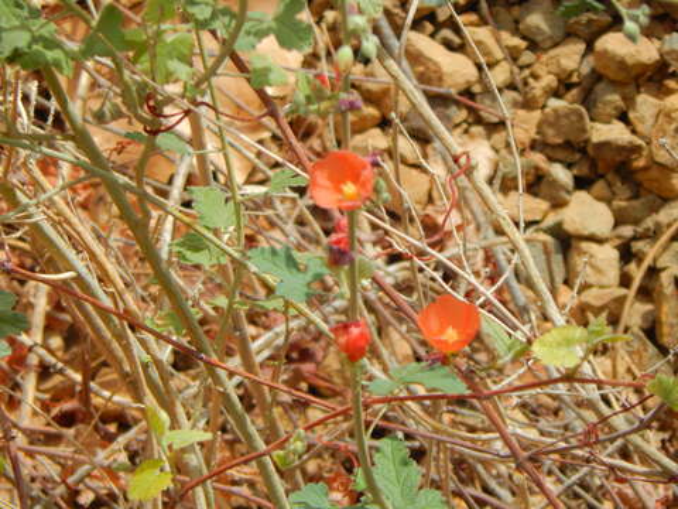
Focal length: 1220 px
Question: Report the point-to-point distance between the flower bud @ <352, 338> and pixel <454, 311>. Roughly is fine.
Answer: about 0.06 m

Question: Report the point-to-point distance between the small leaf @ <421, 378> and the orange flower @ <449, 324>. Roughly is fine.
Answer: about 0.03 m

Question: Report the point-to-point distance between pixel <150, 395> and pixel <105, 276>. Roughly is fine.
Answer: about 0.08 m

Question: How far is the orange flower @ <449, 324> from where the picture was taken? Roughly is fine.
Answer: about 0.50 m

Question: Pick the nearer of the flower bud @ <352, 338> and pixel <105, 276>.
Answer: the flower bud @ <352, 338>

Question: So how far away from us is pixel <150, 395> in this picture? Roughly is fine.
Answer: about 0.73 m

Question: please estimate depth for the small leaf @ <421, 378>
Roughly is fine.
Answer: about 0.49 m

